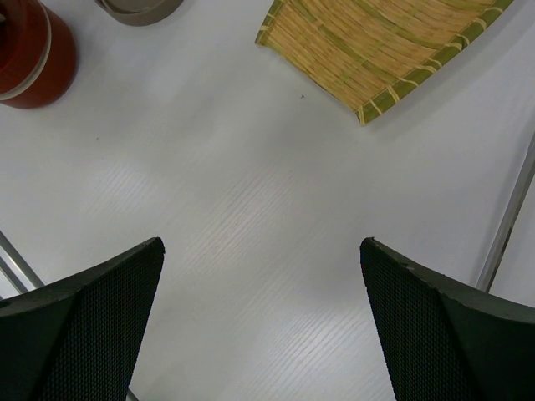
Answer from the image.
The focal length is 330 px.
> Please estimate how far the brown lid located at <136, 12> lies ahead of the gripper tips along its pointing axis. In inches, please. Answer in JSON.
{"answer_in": 11.1}
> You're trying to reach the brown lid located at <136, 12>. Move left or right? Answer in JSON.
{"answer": "left"}
